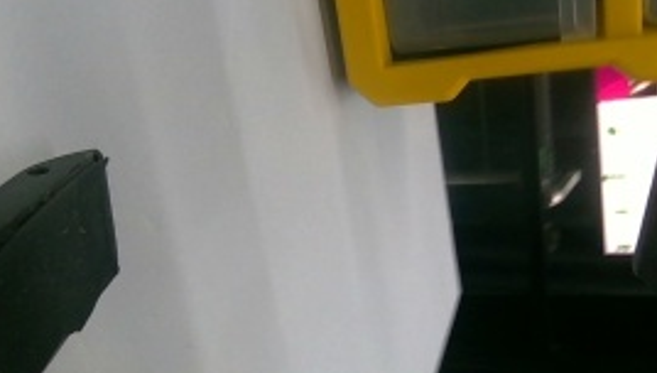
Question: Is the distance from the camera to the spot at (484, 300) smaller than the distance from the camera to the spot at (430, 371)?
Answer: no

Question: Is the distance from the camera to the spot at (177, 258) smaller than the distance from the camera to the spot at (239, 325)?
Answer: yes

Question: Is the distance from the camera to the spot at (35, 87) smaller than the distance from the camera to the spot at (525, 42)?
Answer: yes

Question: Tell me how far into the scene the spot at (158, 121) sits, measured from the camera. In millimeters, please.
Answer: 130 millimeters

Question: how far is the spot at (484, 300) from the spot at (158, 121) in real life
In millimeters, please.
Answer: 1289 millimeters

